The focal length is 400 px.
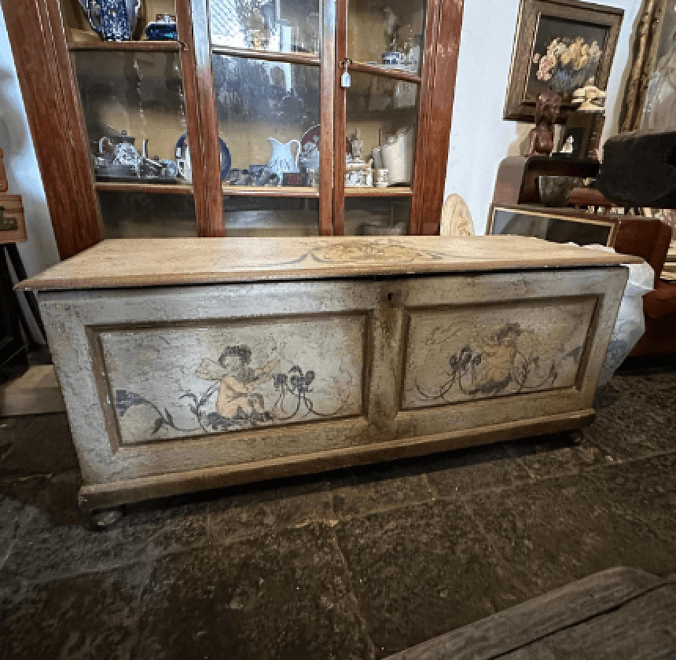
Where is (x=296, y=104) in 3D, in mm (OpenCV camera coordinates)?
(-217, -1181, 2080)

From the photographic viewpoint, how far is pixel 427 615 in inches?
38.4

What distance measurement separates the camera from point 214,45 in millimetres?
1847

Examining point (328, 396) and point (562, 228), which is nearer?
point (328, 396)

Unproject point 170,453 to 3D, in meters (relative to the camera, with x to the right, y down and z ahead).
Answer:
(-0.50, 0.37, 1.18)

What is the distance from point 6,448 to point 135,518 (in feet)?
2.40

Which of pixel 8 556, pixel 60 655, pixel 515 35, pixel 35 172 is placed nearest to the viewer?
pixel 60 655

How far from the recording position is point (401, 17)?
2178 mm

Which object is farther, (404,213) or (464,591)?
(404,213)

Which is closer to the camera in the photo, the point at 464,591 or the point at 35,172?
the point at 464,591

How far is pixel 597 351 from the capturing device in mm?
1474

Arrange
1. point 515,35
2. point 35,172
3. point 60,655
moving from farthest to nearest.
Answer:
1. point 515,35
2. point 35,172
3. point 60,655

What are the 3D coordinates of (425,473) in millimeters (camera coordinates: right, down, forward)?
(320, 524, 1447)

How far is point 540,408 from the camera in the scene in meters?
1.50

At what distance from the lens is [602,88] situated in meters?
2.84

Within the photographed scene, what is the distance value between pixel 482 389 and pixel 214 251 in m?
1.04

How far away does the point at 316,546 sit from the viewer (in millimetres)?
1148

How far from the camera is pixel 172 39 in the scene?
1844mm

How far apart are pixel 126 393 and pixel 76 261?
0.42m

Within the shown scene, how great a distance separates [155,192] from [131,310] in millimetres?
1294

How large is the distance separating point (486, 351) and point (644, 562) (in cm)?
72

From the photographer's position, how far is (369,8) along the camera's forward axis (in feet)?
6.91

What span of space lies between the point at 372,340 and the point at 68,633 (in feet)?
3.39
